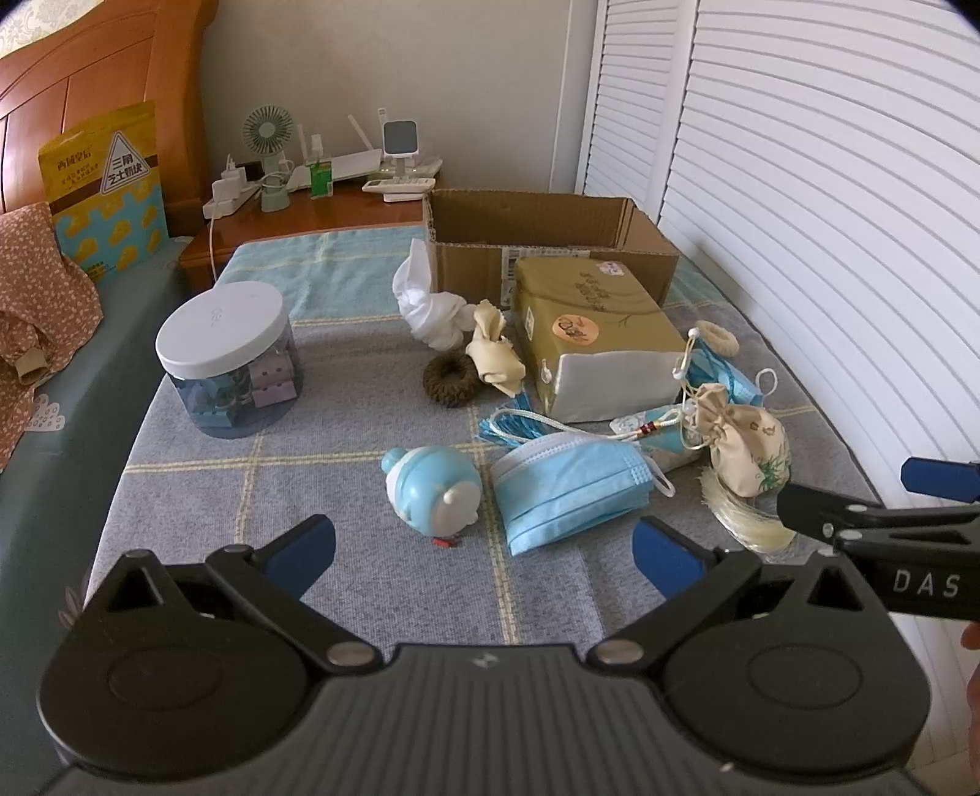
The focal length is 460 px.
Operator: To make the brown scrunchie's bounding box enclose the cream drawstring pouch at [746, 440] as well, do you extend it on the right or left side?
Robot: Right.
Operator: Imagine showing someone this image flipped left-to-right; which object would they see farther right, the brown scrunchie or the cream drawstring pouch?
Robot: The brown scrunchie.
